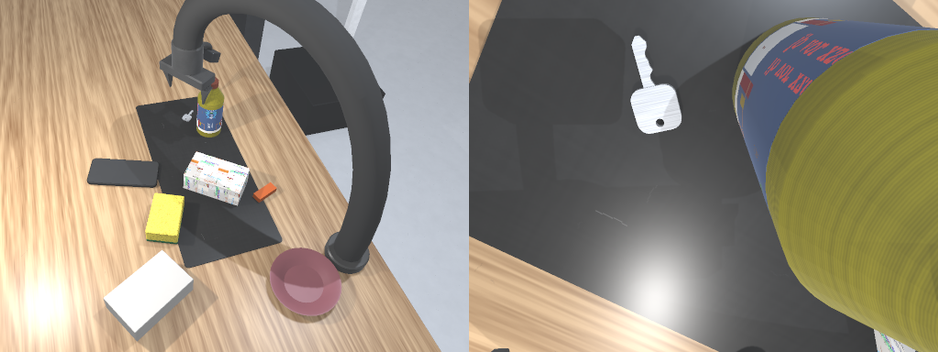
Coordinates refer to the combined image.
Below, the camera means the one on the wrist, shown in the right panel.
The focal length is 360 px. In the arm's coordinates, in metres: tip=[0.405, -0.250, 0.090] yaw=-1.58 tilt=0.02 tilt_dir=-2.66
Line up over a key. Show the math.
Key: pixel (653, 96)
Spot straight below the gripper: (705, 166)
Gap right in the image ≈ -0.022 m
Gap up in the image ≈ 0.037 m
Image right, in the arm's axes = (cos(yaw), sin(yaw)) = (cos(-1.58), sin(-1.58)) = (-0.009, -1.000)
Image up, in the arm's axes = (-sin(yaw), cos(yaw)) = (1.000, -0.009)
Move = gap right × image right + gap up × image up = -0.022 × (-0.009, -1.000) + 0.037 × (1.000, -0.009) = (0.037, 0.022) m
Target = tip + move = (0.405, -0.250) + (0.037, 0.022) = (0.442, -0.228) m
Length of the move = √(0.037² + 0.022²) = 0.043 m
Lined up before moving (within 0.02 m)? 0.043 ≥ 0.02, so no
